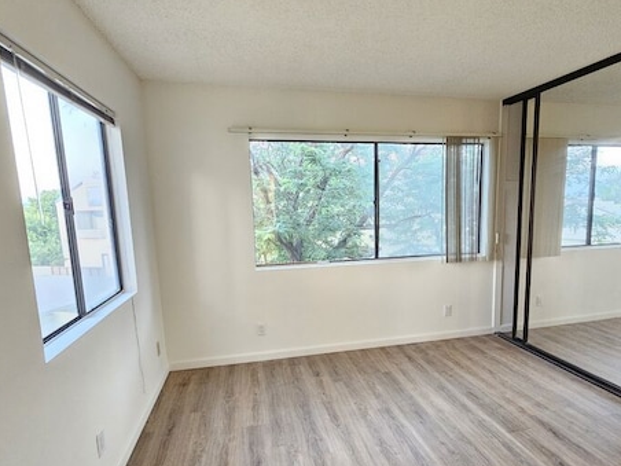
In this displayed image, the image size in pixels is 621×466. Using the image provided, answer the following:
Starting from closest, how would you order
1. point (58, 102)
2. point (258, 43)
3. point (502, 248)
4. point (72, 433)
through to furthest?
point (72, 433) < point (58, 102) < point (258, 43) < point (502, 248)

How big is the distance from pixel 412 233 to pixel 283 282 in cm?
140

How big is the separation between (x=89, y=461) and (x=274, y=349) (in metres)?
1.88

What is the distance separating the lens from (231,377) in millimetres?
3115

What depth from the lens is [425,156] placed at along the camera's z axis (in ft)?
12.0

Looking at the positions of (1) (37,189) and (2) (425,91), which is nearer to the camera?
(1) (37,189)

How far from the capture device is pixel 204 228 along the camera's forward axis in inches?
130

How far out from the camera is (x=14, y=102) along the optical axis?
151 centimetres

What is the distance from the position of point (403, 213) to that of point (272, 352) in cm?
186

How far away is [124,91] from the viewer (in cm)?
271

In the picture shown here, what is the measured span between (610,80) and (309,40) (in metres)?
2.36

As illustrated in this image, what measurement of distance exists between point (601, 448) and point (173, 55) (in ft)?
11.8

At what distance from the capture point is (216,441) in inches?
87.6

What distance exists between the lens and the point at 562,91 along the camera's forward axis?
3.17m

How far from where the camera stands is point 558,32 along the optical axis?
226 cm

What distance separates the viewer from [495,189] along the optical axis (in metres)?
3.73

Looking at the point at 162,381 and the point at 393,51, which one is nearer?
the point at 393,51

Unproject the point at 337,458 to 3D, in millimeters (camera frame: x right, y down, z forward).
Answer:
(156, 1286, 2003)

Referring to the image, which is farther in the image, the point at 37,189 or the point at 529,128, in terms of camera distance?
the point at 529,128

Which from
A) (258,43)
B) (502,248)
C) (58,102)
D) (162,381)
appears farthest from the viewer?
(502,248)

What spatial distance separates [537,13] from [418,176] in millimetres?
1760

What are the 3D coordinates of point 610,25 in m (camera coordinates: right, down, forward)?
(1.76, -1.21, 2.15)

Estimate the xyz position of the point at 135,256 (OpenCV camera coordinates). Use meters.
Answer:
(-1.20, 0.17, 2.64)
